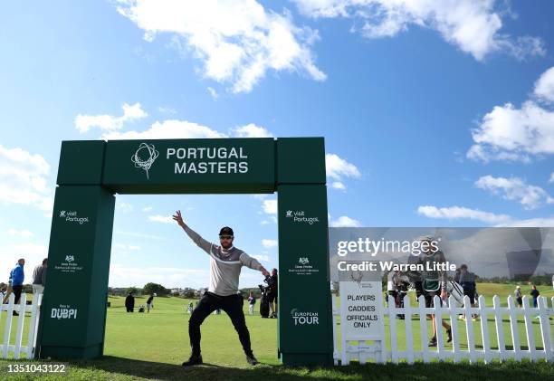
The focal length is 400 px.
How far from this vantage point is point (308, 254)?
23.4 feet

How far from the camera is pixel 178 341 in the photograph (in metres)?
9.27

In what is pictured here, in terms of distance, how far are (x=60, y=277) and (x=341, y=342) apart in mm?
5265

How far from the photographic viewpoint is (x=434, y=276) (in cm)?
867

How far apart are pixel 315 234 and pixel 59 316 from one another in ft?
16.1

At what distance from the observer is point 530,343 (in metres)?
6.84

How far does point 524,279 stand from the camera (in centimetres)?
1838

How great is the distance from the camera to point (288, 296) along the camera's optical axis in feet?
23.0

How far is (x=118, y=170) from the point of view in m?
7.82

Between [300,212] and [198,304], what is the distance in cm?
239

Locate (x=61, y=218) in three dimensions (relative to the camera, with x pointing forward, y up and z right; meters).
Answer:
(7.72, -0.54, -4.14)

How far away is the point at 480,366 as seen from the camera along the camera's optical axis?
6.41 metres

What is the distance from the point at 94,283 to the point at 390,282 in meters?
9.88

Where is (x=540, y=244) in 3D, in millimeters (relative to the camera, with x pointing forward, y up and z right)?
(14602, -1972, 9579)

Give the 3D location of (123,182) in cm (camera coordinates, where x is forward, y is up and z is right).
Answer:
(773, 16, -295)

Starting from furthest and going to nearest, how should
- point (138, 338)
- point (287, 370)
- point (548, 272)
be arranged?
point (548, 272), point (138, 338), point (287, 370)

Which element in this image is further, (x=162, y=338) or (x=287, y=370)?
(x=162, y=338)

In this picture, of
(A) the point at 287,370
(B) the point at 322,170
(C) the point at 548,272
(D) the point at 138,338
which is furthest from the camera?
(C) the point at 548,272

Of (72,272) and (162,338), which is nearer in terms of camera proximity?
(72,272)

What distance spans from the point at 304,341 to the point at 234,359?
1313 mm

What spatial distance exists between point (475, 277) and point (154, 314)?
14725 mm

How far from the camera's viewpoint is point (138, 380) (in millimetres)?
5766

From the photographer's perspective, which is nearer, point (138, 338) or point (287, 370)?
point (287, 370)
